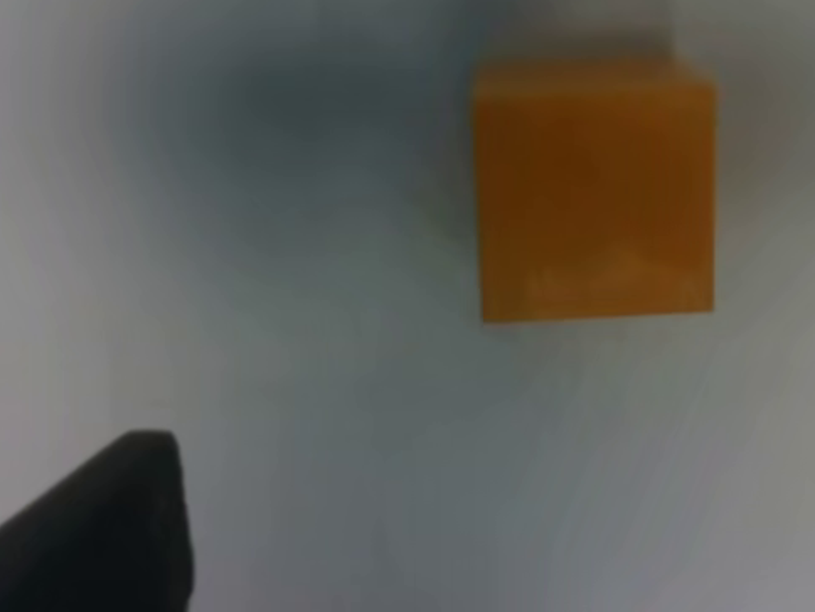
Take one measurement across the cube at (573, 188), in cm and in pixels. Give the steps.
Actual size ≈ 4.3 cm
Edges: (476, 193), (716, 181)
Apparent size = √((716 - 476)² + (193 - 181)²) = 240 px
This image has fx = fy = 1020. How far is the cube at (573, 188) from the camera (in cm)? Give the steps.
Depth = focal length × actual size / apparent size = 1020 × 4.3 / 240 = 18.3 cm
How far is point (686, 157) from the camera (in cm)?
18.3
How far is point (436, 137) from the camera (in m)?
0.226
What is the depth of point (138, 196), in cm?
22.8
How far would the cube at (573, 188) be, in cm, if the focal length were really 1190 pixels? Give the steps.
Depth = focal length × actual size / apparent size = 1190 × 4.3 / 240 = 21.3 cm
